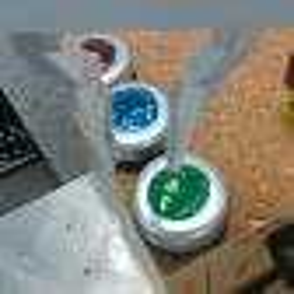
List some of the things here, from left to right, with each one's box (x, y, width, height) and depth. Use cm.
- blue push button: [112, 88, 46, 42]; 28.7 cm
- green push button: [147, 164, 63, 56]; 24.5 cm

